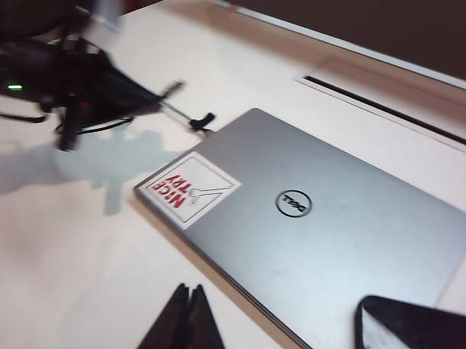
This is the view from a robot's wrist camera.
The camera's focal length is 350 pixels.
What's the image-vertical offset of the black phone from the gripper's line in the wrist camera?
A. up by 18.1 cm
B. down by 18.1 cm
B

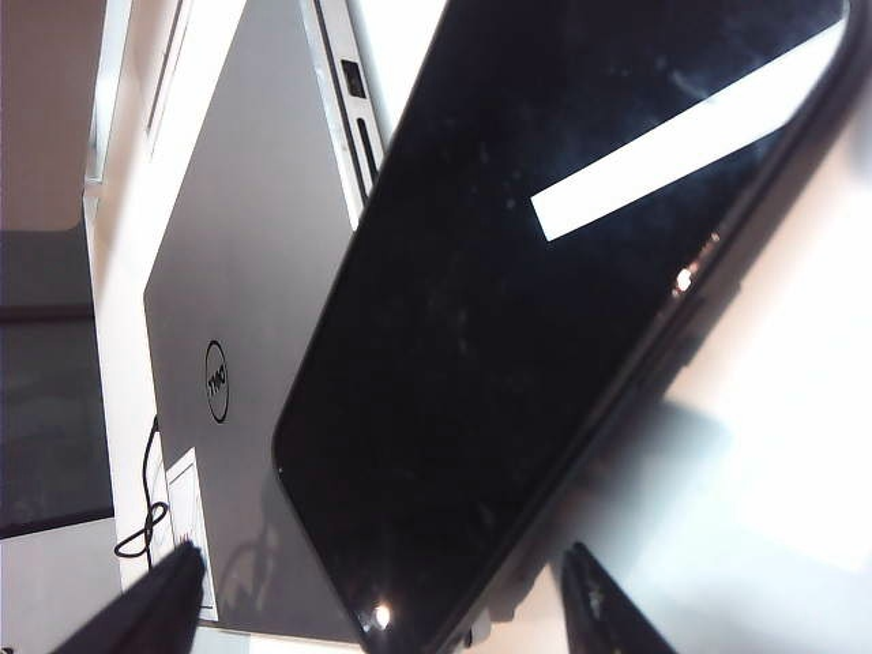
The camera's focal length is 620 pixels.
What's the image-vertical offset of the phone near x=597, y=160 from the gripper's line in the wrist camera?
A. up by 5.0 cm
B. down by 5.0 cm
A

